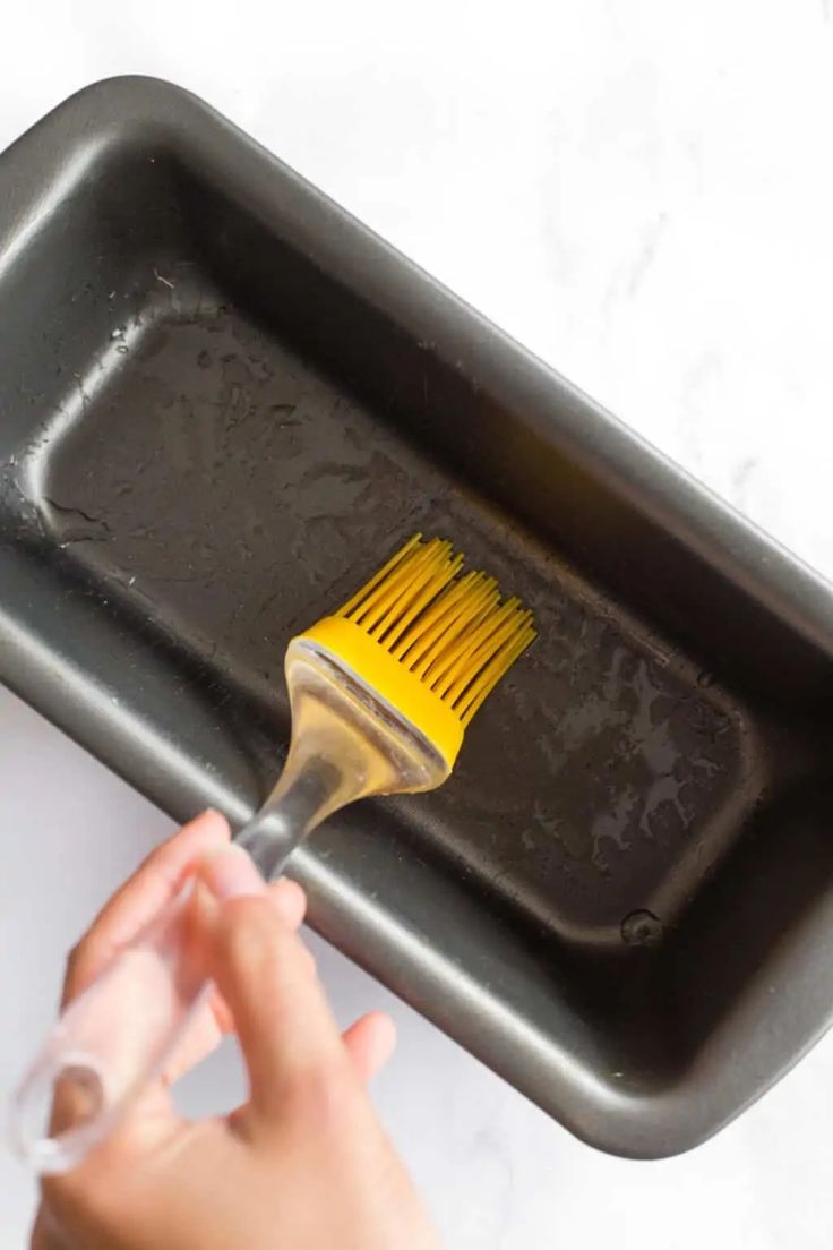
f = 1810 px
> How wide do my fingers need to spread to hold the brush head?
4.5 cm.
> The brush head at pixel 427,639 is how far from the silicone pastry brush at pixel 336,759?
4.6 cm.
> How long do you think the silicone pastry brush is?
20.7 cm.
